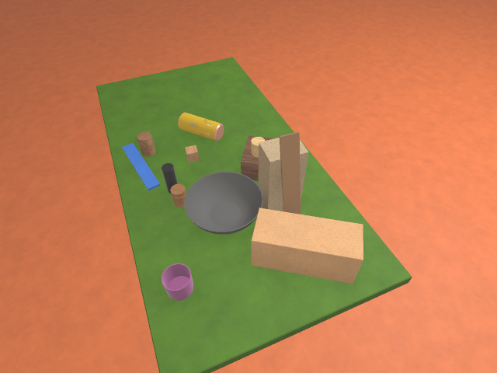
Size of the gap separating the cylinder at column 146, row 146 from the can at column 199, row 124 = 97 mm
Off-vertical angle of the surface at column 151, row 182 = 89°
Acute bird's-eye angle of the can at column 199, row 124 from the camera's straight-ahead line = 63°
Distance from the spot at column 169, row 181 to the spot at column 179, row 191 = 46 mm
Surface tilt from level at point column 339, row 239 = 0°
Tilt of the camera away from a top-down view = 42°
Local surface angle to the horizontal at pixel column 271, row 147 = 0°
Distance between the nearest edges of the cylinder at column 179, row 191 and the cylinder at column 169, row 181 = 16 mm
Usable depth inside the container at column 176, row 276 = 46 mm
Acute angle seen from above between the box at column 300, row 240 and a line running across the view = 12°
